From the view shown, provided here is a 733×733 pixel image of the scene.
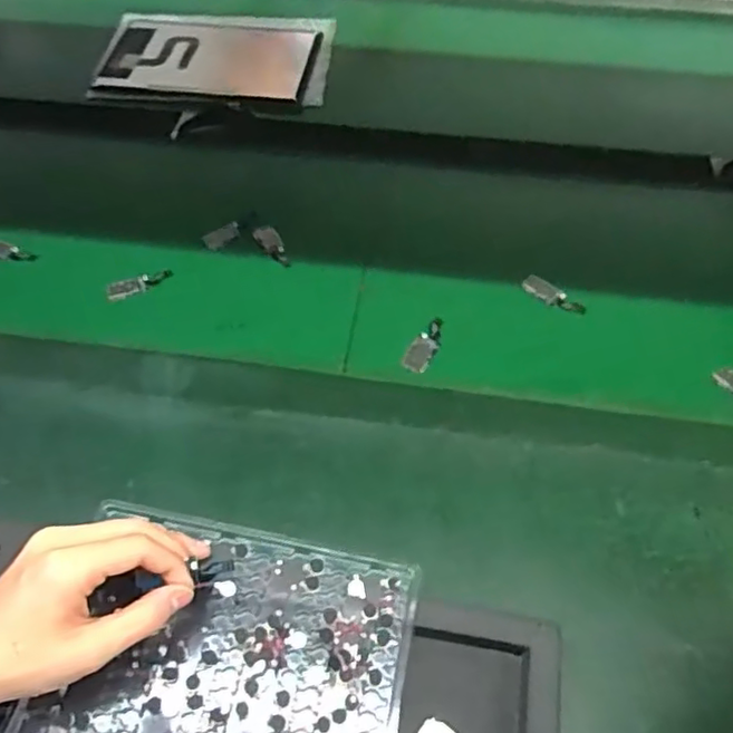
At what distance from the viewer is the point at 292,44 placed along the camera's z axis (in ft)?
2.887

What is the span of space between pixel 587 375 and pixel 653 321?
0.093m

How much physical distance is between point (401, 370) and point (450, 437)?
3.03 inches

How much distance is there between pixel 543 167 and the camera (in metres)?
0.769

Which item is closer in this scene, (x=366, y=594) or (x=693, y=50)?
(x=366, y=594)

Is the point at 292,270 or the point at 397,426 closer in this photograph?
the point at 397,426

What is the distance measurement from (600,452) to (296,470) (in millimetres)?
236

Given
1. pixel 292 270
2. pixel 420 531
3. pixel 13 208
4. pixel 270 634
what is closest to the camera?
pixel 270 634

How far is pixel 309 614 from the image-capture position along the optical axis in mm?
421

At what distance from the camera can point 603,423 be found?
21.97 inches

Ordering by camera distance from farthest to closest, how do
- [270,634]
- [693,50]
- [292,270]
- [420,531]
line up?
[693,50] → [292,270] → [420,531] → [270,634]

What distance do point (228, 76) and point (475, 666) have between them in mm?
717

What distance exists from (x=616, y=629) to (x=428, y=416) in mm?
202

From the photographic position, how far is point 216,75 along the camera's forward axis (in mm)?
848

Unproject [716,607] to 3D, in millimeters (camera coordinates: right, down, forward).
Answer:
(235, 163, 466)

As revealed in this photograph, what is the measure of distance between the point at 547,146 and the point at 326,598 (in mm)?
569

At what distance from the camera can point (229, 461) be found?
1.746 feet

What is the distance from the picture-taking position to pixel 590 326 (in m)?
0.627

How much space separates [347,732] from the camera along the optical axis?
0.384 metres

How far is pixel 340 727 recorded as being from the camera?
0.385 m

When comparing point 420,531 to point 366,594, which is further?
point 420,531

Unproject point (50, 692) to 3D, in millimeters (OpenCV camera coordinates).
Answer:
(-185, 192, 388)

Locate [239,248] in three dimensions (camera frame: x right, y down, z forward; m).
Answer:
(-0.123, -0.112, 0.672)
